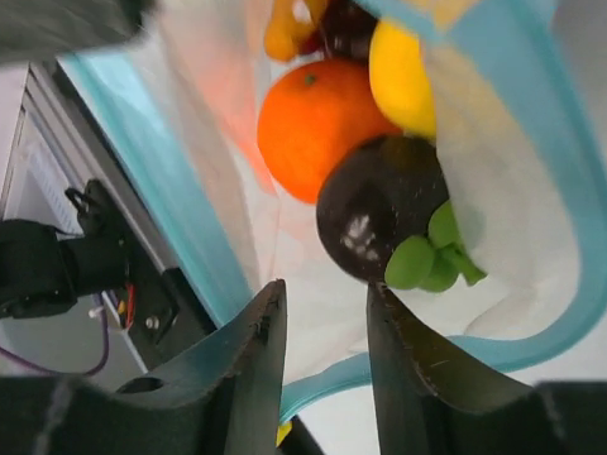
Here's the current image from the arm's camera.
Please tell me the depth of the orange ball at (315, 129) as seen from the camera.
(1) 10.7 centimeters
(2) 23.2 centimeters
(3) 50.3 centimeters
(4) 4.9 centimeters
(2)
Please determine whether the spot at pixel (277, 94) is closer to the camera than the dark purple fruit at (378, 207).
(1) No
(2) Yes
(1)
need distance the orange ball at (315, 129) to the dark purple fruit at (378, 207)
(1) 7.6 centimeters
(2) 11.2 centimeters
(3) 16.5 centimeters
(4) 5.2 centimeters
(4)
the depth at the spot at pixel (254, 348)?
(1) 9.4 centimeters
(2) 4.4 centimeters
(1)
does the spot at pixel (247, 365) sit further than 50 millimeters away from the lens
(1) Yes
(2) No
(1)
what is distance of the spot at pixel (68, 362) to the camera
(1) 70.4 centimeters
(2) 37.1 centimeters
(1)
